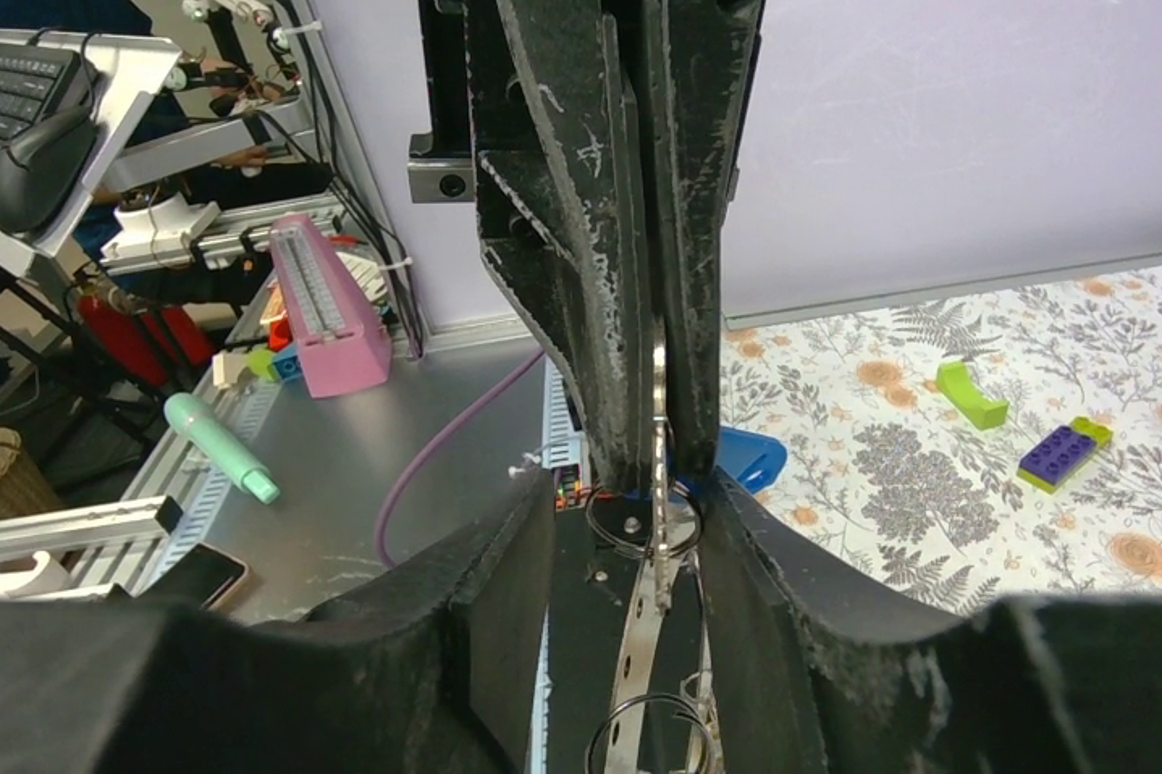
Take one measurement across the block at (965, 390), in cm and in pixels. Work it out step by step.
Actual size ≈ 8.2 cm
Edges: (939, 366), (1001, 424)
Size in pixels = √((1001 − 939)² + (424 − 366)²) = 85 px
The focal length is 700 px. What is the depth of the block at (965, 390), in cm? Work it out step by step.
Distance from the camera = focal length × actual size / size in pixels = 700 × 8.2 / 85 = 67.5 cm
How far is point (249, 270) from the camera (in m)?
1.262
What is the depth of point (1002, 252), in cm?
90.9
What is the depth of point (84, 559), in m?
0.679
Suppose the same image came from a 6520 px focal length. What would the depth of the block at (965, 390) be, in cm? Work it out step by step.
Distance from the camera = focal length × actual size / size in pixels = 6520 × 8.2 / 85 = 629.0 cm
